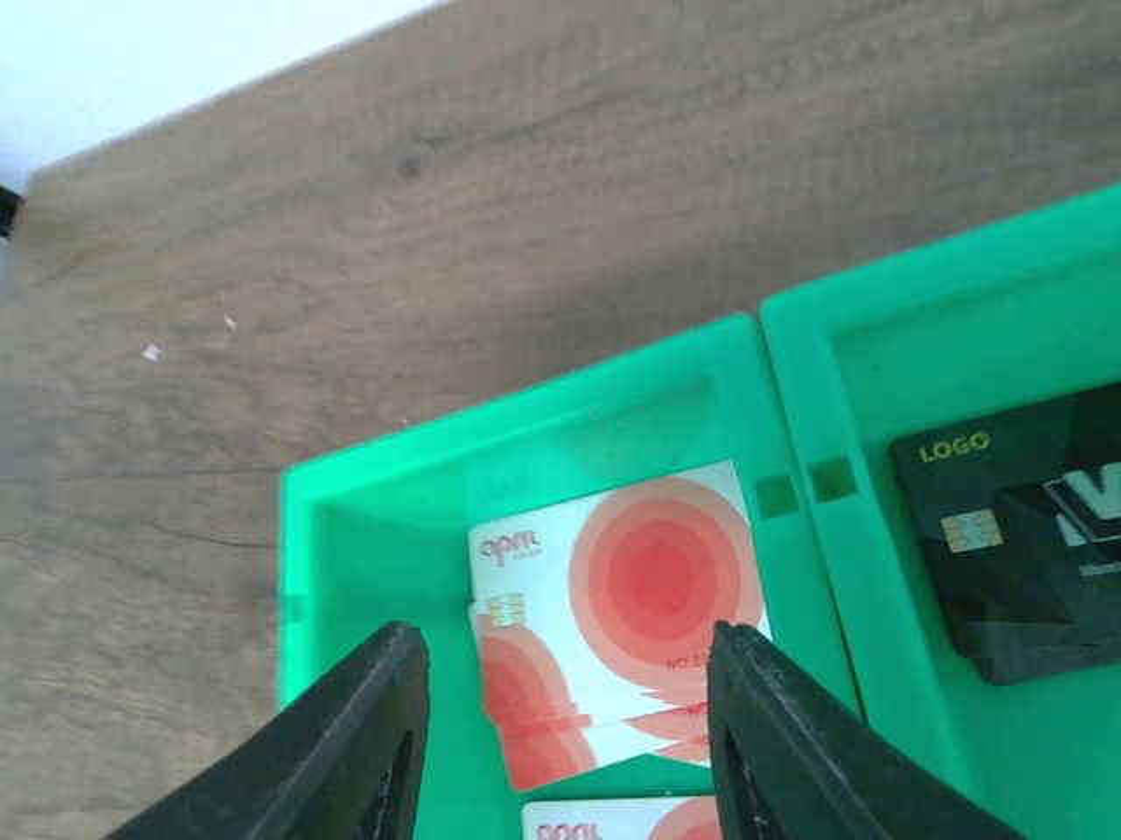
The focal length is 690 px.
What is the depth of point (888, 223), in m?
0.198
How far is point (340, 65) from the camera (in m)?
0.354
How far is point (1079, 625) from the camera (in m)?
0.147
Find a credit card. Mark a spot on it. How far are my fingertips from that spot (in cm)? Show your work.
Where the fingertips would meet: at (568, 666), depth ≈ 9.5 cm
Credit card: at (1009, 490), depth ≈ 15.9 cm
Ahead = object depth - fingertip depth = 15.9 - 9.5 = 6.4 cm
Right of the fingertips ≈ 10.5 cm
Down from the fingertips ≈ -1.8 cm
Distance = √(ahead² + right² + down²) = √(6.4² + 10.5² + (-1.8)²) = 12.4 cm
